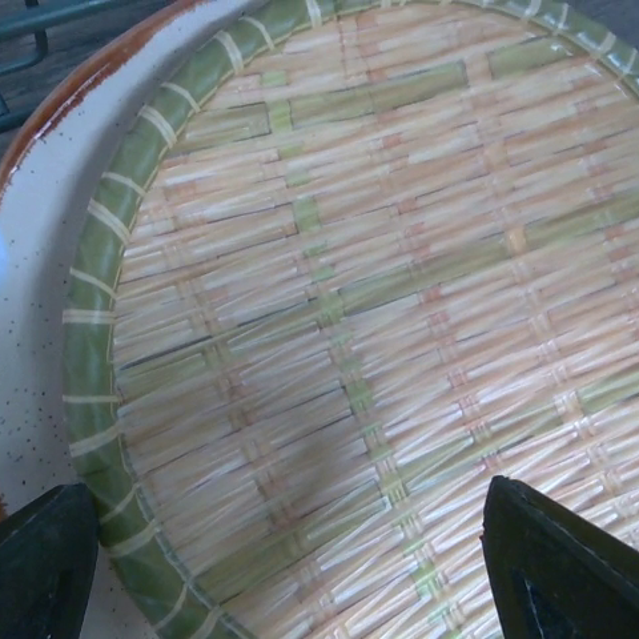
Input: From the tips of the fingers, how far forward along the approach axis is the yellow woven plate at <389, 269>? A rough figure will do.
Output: 5 centimeters forward.
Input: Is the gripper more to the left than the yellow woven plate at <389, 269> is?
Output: Yes.
